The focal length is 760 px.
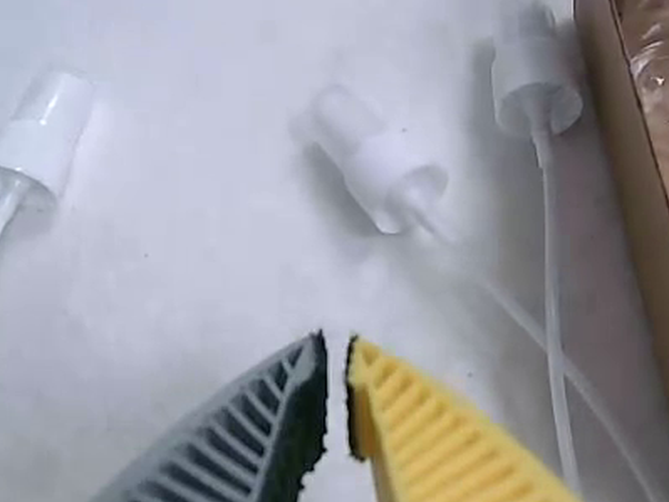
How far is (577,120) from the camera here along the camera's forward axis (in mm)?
207

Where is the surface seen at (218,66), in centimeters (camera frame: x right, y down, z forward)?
(-3.7, -6.0, 24.8)

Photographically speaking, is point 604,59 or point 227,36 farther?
point 227,36

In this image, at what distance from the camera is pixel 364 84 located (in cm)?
23.2

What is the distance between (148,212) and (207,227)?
0.020 metres

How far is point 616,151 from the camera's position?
0.184 metres

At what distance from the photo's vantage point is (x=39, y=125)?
9.29 inches

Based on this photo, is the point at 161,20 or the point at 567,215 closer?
the point at 567,215

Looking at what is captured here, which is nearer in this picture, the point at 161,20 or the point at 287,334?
the point at 287,334

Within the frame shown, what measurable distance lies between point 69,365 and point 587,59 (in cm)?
16.4

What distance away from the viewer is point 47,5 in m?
0.279

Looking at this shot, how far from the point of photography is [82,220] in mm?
231

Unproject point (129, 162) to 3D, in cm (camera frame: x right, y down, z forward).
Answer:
(-6.3, -2.7, 23.8)

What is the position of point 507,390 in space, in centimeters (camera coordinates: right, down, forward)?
(4.2, 3.3, 18.0)

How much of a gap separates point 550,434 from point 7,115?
0.655 ft

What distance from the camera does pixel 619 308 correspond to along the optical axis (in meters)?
0.182

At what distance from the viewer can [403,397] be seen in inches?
4.62

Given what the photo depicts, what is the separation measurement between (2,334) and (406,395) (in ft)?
0.476

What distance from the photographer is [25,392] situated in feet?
0.687

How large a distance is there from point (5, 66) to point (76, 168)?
0.190ft

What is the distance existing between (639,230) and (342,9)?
0.416 ft
